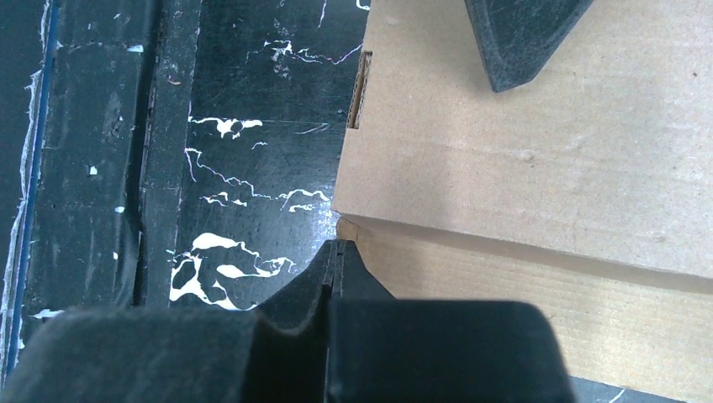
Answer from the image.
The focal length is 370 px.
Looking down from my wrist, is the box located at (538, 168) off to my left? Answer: no
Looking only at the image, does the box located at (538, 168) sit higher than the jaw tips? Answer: yes
